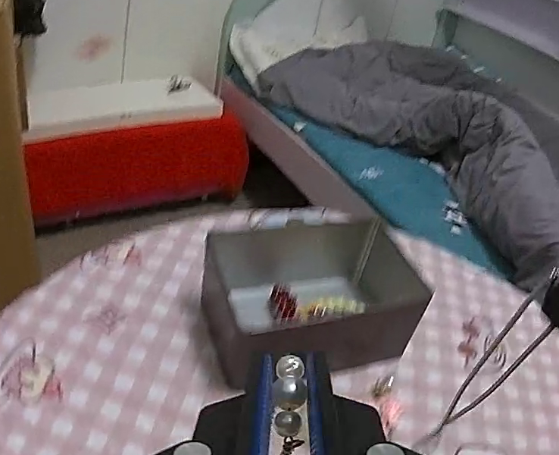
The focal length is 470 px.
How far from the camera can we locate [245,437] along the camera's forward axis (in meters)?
0.083

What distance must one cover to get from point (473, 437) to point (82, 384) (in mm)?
276

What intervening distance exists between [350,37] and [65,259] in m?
1.424

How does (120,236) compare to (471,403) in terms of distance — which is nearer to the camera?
(471,403)

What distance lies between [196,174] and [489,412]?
1352mm

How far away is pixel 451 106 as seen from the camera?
1210 mm

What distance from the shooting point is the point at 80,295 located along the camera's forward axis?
0.344 m

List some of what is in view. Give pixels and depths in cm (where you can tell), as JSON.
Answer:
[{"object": "round pink checked table", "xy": [104, 356], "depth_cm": 30.2}, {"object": "open grey jewelry box", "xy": [312, 293], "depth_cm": 38.8}, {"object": "red bench", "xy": [133, 155], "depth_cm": 138.0}, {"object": "pearl bead chain", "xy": [289, 393]}, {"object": "chain dangling", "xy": [505, 332]}, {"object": "grey quilt", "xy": [498, 145], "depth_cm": 107.5}]

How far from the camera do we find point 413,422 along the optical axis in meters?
0.300

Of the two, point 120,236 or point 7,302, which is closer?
point 7,302

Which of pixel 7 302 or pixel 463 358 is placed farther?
pixel 7 302

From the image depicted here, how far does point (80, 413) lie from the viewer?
26.3 cm

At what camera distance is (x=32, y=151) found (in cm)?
118.9

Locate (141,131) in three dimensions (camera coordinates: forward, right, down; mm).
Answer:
(1354, -417, -291)

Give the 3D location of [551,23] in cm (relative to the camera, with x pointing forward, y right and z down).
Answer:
(161.1, 114.3, -88.4)

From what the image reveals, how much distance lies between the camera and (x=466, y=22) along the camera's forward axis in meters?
2.041

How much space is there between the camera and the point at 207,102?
1488 millimetres

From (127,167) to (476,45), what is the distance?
171.4 cm
